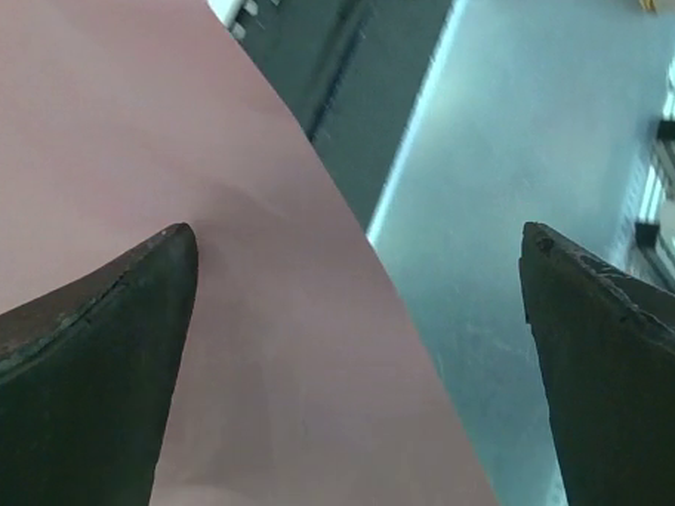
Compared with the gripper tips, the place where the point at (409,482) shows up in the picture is lower.
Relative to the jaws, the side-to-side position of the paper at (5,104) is 11 cm left.
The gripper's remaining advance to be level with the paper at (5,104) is 6 cm.
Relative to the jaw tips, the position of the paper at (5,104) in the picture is higher.
